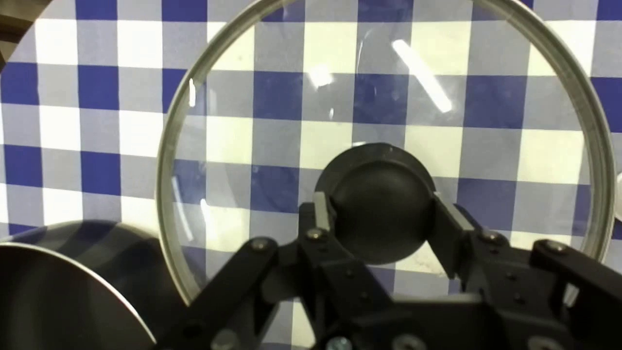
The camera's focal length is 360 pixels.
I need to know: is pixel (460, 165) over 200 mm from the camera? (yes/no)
yes
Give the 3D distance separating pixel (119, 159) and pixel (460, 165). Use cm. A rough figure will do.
approximately 31 cm
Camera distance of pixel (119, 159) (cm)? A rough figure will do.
approximately 34 cm
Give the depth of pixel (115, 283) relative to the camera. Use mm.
approximately 237 mm
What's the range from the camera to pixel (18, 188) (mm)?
approximately 362 mm
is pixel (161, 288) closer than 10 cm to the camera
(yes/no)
no
